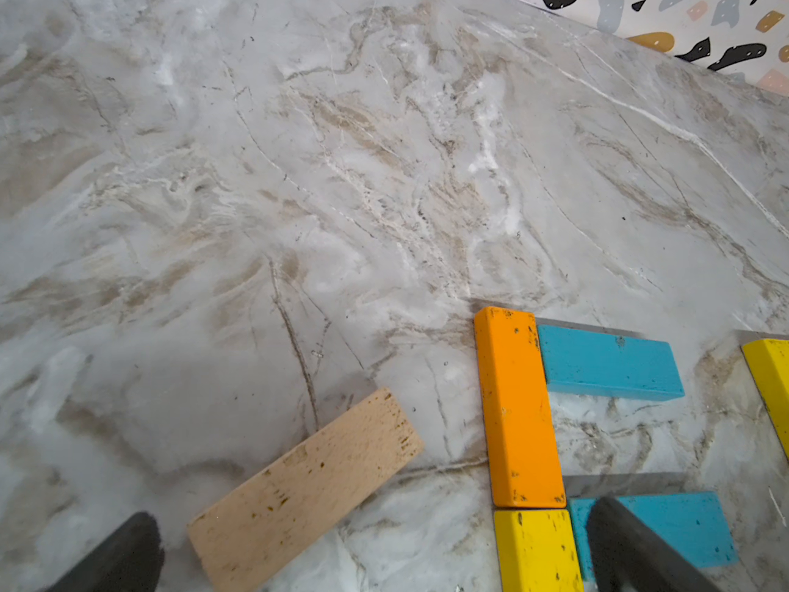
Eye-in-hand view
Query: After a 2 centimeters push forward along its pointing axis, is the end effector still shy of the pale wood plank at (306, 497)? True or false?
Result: True.
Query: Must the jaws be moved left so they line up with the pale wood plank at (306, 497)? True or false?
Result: True.
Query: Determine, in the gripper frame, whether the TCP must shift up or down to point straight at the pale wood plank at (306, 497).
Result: Down.
